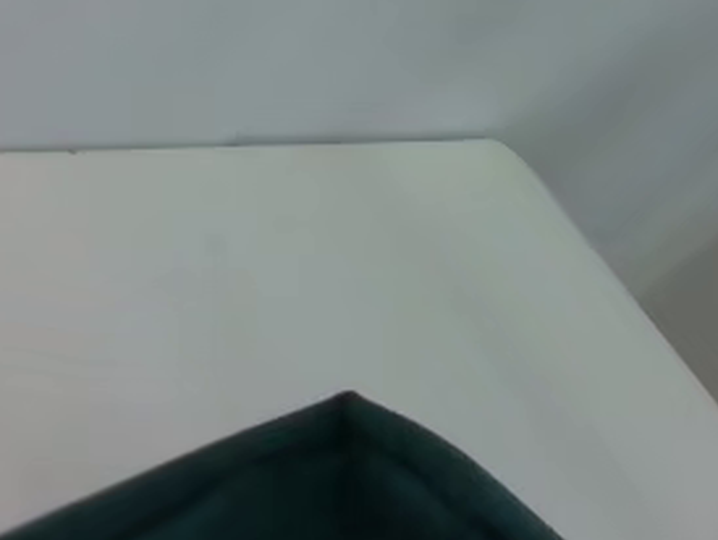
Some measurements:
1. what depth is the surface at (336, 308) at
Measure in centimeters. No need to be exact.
Roughly 64 cm.
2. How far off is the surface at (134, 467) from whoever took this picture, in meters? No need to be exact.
0.50 m from the camera.
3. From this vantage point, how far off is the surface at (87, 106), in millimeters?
Roughly 554 mm from the viewpoint.
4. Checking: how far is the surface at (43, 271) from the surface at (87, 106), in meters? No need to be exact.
It comes to 0.06 m.
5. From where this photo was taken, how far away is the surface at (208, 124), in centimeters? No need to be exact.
Depth: 63 cm.
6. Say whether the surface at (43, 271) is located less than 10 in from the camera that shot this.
no
